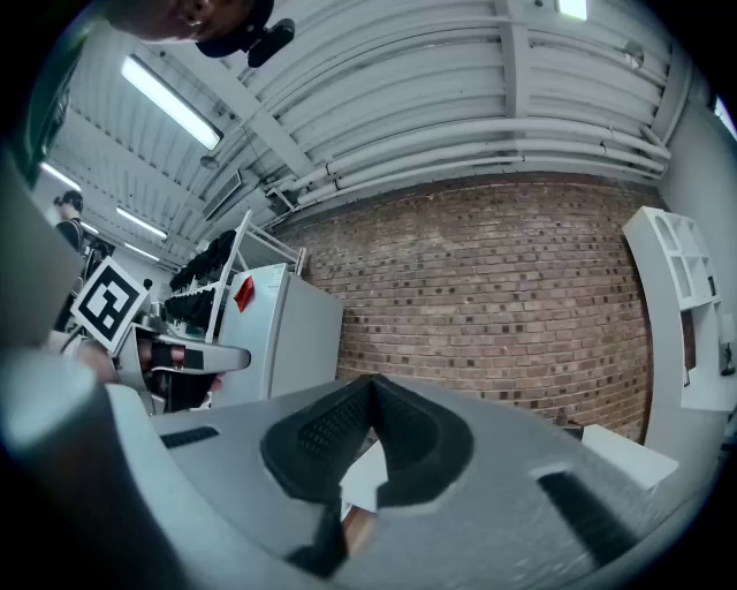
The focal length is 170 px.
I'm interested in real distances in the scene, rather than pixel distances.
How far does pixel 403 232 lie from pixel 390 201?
387 mm

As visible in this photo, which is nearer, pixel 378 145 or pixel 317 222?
pixel 378 145

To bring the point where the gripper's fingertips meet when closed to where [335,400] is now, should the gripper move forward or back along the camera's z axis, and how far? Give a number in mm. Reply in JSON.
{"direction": "back", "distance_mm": 29}

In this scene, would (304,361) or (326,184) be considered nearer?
(304,361)

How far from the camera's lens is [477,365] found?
801 millimetres

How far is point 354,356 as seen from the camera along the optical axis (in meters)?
1.10

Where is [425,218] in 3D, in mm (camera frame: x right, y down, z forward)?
(412, -533, 1228)

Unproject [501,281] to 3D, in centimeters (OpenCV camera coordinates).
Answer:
(76.4, -4.2, 87.9)

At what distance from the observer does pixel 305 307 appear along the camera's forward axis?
33.37 inches

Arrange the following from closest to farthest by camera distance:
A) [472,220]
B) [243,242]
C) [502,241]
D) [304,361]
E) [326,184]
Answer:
[304,361], [502,241], [472,220], [243,242], [326,184]

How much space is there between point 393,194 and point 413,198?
21.9cm

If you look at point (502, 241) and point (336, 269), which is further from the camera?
point (336, 269)

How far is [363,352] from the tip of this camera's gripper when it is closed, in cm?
104.5

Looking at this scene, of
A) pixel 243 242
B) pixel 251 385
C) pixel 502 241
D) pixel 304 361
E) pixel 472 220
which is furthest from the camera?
pixel 243 242

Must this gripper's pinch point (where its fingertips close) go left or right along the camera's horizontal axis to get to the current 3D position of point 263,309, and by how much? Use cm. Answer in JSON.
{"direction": "left", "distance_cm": 46.2}

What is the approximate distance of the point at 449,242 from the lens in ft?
3.58

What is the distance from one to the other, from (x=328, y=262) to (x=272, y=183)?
1.18 meters

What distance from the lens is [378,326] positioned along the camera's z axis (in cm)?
110.6

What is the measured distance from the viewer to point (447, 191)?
1228 mm

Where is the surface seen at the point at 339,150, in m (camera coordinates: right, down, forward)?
(-0.311, -1.364, 1.434)

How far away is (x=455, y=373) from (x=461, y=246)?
30.88 inches

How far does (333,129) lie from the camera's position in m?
1.24

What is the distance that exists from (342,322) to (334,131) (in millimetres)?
1684

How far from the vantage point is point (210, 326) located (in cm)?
78.3

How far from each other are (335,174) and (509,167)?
1.52 m

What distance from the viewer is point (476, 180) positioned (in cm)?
115.3

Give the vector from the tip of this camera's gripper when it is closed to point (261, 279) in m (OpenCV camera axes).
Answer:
(-0.517, -0.099, 0.652)
